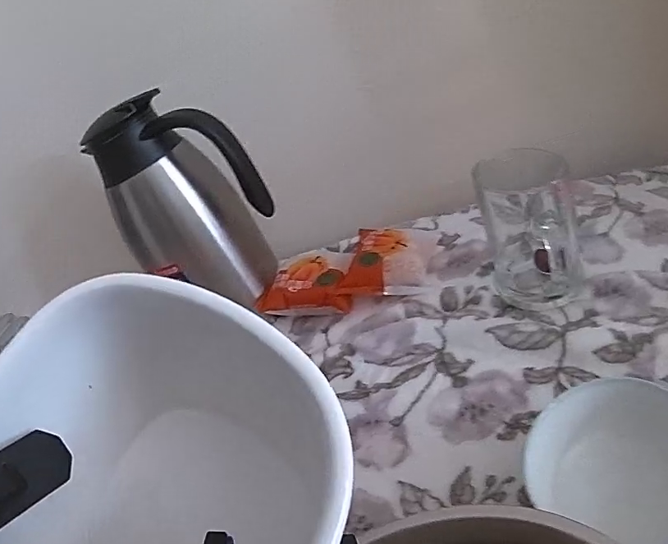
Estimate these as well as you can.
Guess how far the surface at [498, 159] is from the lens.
Around 41.0 centimeters.
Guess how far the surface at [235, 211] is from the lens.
Around 50.0 centimeters.
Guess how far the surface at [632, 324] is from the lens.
Around 35.7 centimeters.
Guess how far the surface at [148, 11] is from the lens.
Around 49.4 centimeters.
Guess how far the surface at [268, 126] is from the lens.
Around 56.8 centimeters.
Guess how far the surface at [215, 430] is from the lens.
Around 15.1 centimeters.
